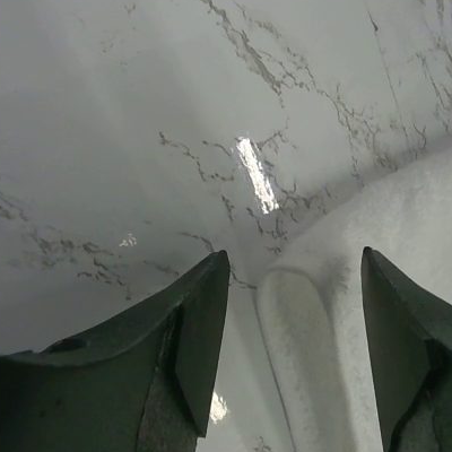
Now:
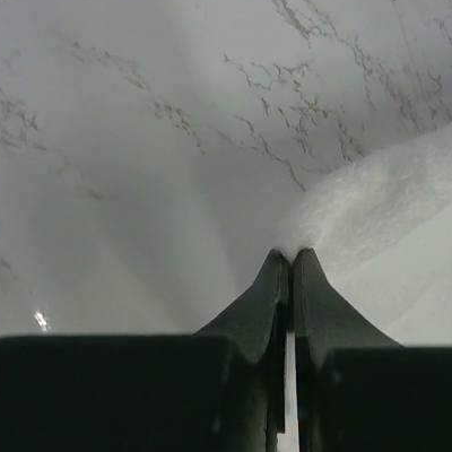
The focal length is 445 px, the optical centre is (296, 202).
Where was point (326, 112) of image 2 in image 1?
[308, 200]
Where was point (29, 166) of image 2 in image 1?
out of view
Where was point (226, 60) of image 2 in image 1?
[164, 142]
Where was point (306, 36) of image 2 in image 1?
[277, 90]
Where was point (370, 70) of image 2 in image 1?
[355, 131]
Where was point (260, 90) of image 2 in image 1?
[219, 184]
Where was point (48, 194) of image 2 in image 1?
out of view
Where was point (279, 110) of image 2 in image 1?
[248, 210]
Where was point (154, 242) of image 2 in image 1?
out of view
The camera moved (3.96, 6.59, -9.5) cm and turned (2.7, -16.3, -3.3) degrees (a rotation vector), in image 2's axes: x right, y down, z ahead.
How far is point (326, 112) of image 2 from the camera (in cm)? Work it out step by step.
Same point in image 1: (308, 200)
Lens distortion: small
Without the rotation = (308, 200) rotated by (-2.7, 16.3, 3.3) degrees = (439, 226)
Shift in y = 226 - 112 = 114 px
Pixels from centre = 226 - 202 = 24 px
Depth = (focal length * move down - pixels from centre * move ahead) / shift = (445 * 6.59 - 24 * (-9.5)) / 114 = (2932.55 - (-228)) / 114 = 3160.55 / 114 = 27.7 cm
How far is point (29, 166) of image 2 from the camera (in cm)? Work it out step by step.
Same point in image 1: out of view, so can't triangulate
Depth ~ 20.6 cm
